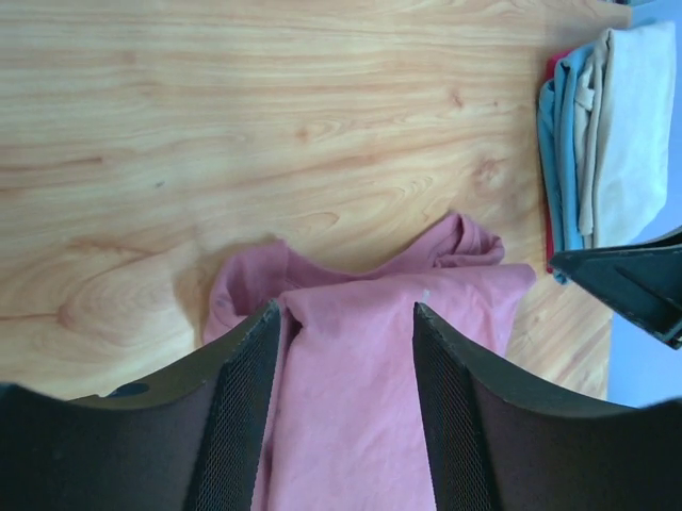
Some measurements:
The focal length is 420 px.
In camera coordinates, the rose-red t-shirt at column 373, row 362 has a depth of 0.227 m.
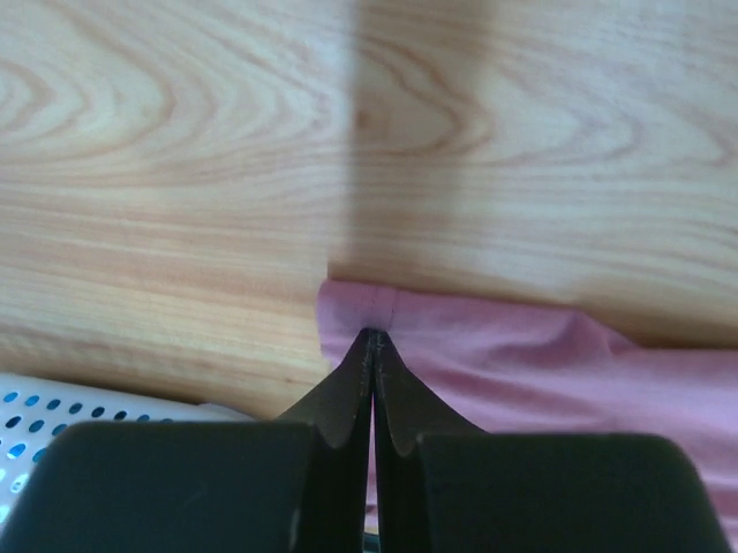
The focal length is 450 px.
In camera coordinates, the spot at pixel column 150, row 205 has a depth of 0.127 m.
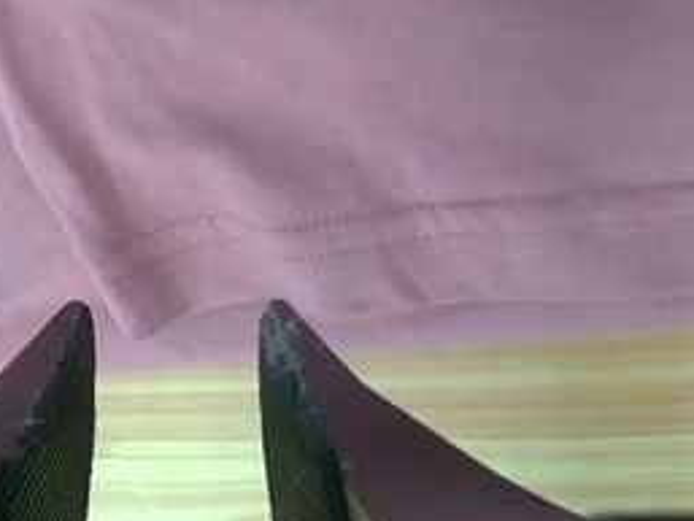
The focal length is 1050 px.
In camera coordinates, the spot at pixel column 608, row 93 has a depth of 0.194 m.
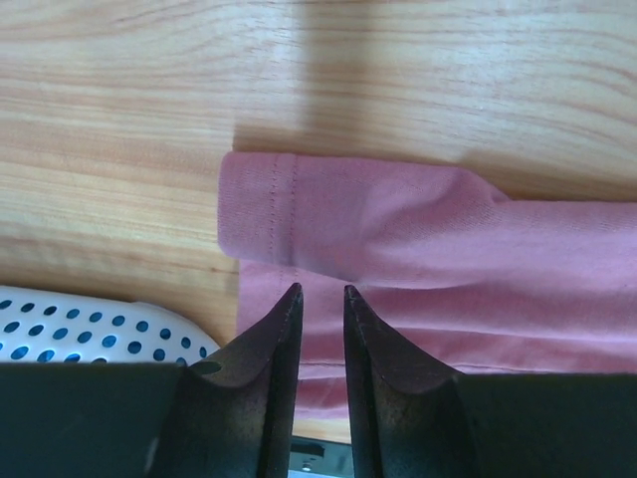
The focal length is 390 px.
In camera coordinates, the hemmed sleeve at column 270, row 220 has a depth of 0.130 m.
